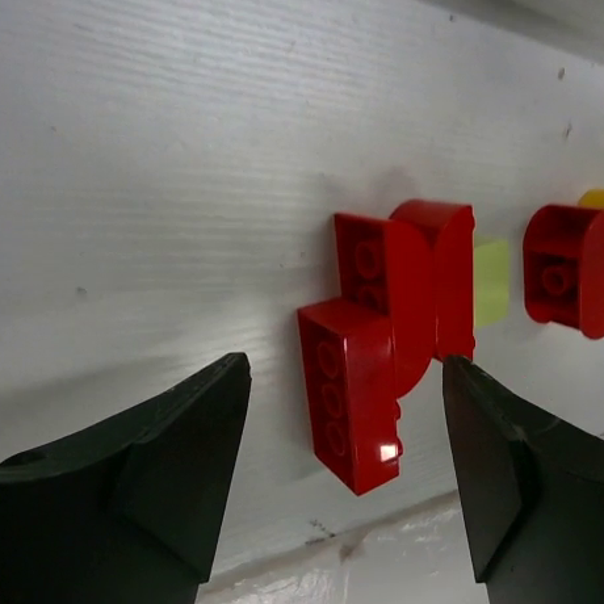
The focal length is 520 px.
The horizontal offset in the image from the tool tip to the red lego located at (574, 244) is 96 millimetres to the right.
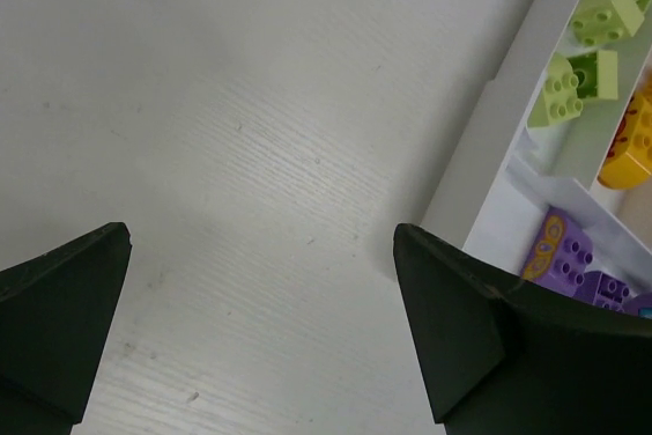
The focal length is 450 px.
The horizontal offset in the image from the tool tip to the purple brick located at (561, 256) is 190 millimetres to the right.
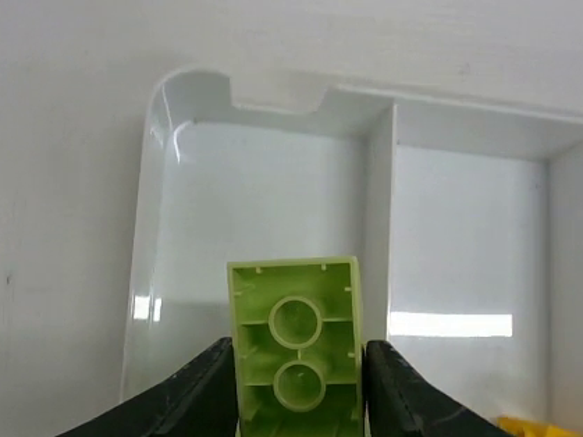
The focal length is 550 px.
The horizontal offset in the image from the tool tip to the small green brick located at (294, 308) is 4 millimetres to the left.
